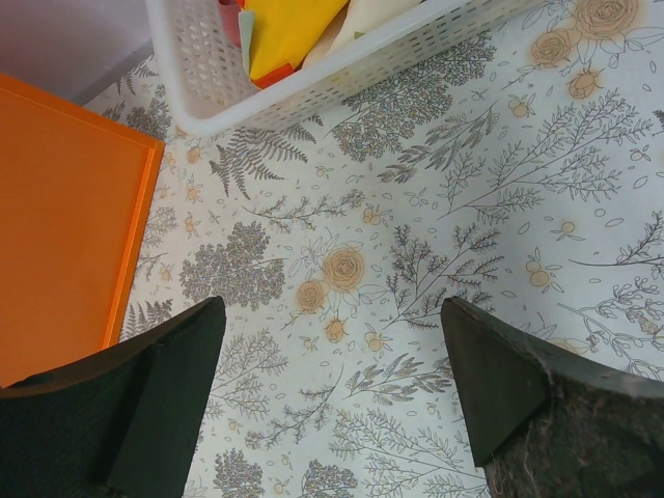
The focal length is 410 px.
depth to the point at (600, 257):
284 mm
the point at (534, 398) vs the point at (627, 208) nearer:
the point at (534, 398)
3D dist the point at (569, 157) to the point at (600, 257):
77 mm
